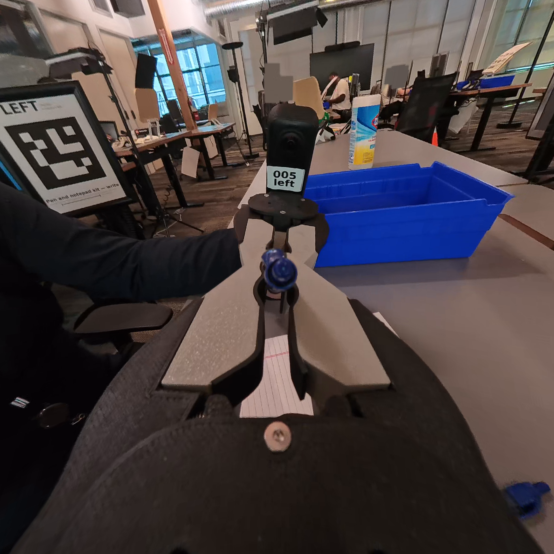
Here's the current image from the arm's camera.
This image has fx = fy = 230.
Prompt: Is the surface at (9, 51) at a shallower depth than the surface at (156, 301)?
Response: Nope.

Prompt: Does the surface at (542, 171) sit beyond the 500 cm mark from the camera?
Response: Nope.

Prompt: Estimate the camera's range to the surface at (378, 314). (Unit: cm)
Response: Roughly 30 cm.

Prompt: What's the spatial distance between the surface at (378, 314) and the surface at (77, 412) in cm?
Response: Somewhere around 45 cm.

Prompt: Quick one: the surface at (438, 224) or the surface at (161, 16), which is farther out from the camera?
Response: Probably the surface at (161, 16).

Prompt: Tell me how far it is between the surface at (542, 171) and the surface at (156, 301). (Unit: cm)
Response: approx 369 cm

Prompt: How far away from the viewer does the surface at (77, 412) sit in cm?
Response: Somewhere near 34 cm.

Prompt: Could you tell me how far apart the surface at (438, 224) and the surface at (9, 51) really are in cm?
Response: Somewhere around 510 cm.

